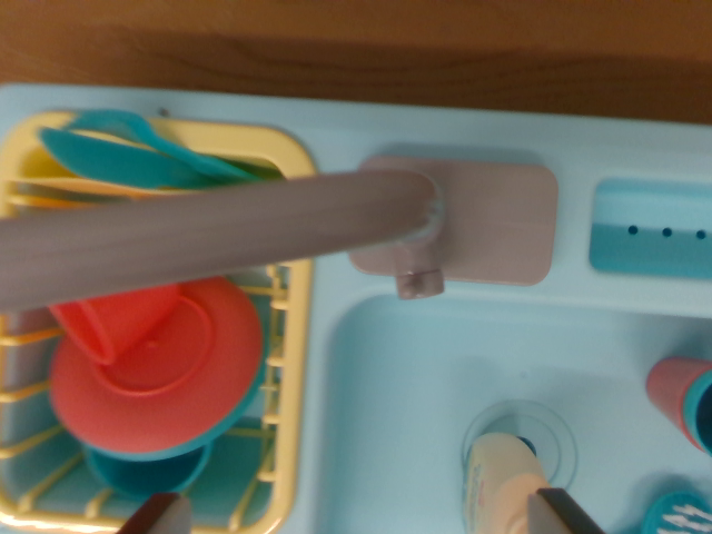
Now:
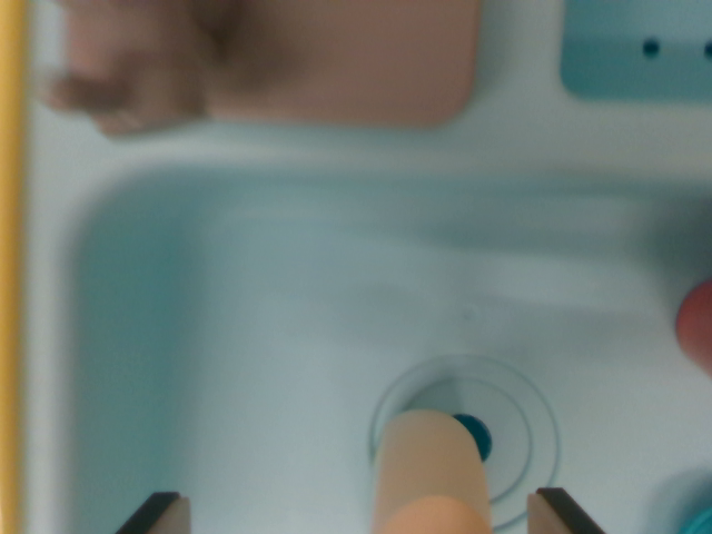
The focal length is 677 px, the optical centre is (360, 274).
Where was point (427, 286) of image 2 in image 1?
[499, 357]
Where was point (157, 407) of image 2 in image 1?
[339, 427]
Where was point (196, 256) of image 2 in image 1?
[360, 335]
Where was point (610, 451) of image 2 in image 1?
[607, 460]
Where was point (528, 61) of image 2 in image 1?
[575, 253]
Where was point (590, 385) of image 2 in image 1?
[596, 419]
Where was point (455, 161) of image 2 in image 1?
[537, 300]
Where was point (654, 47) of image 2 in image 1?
[635, 231]
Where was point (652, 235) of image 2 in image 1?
[633, 331]
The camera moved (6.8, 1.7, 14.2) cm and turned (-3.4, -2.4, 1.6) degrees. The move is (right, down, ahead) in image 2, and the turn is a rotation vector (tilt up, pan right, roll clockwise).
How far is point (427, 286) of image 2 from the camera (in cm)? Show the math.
Match in image 1: (499, 357)
Lens distortion: small
Corrected for the turn = (499, 357) rotated by (3.4, 2.4, -1.6) degrees = (530, 313)
Disparity in x = 530 − 427 = 103 px
Pixels from centre = 530 − 360 = 170 px
Depth = (focal length × move right − pixels from centre × move ahead) / disparity = (677 × 6.8 − 170 × 14.2) / 103 = (4603.6 − 2414) / 103 = 2189.6 / 103 = 21.3 cm
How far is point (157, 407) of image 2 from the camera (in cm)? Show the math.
Match in image 1: (339, 427)
Lens distortion: small
Corrected for the turn = (339, 427) rotated by (3.4, 2.4, -1.6) degrees = (371, 385)
Disparity in x = 371 − 157 = 214 px
Pixels from centre = 371 − 360 = 11 px
Depth = (focal length × move right − pixels from centre × move ahead) / disparity = (677 × 6.8 − 11 × 14.2) / 214 = (4603.6 − 156.2) / 214 = 4447.4 / 214 = 20.8 cm
